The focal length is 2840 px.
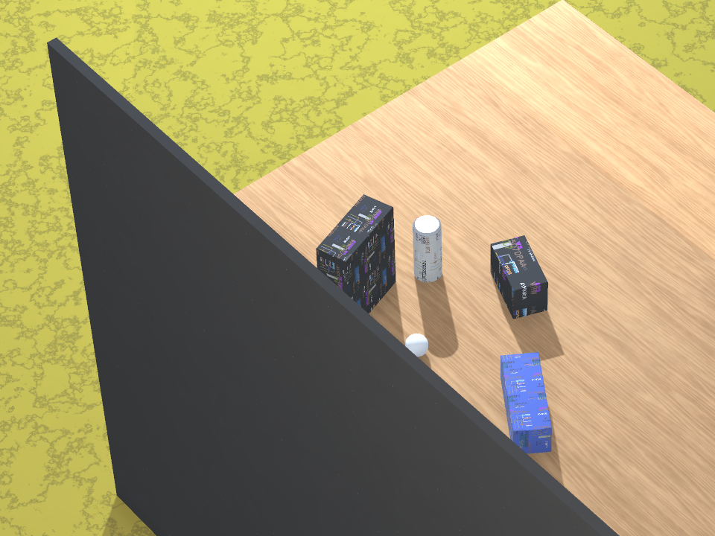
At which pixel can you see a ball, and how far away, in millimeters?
(417, 344), 5155 millimeters

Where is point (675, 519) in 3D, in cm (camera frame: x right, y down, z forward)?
(55.1, 43.6, 491.0)

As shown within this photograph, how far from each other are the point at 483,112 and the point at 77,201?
35.47 inches

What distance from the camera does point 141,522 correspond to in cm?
578.2

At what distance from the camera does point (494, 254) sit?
17.231 feet

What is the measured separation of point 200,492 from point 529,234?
2.616ft

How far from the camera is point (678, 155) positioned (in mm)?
5518

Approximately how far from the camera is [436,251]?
5252 mm

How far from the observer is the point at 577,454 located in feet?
16.458

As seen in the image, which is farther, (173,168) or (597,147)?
(597,147)

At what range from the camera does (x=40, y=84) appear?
6683 millimetres

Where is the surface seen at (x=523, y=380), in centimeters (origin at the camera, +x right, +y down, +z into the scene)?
(29.5, 20.1, 505.2)

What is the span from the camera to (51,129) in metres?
6.579

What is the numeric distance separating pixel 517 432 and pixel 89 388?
135.5 cm

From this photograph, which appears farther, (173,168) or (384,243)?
(384,243)

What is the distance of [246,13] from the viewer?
6831 millimetres

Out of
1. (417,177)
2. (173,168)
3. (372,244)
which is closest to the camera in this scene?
(173,168)

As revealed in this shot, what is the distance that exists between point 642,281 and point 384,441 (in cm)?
88.6
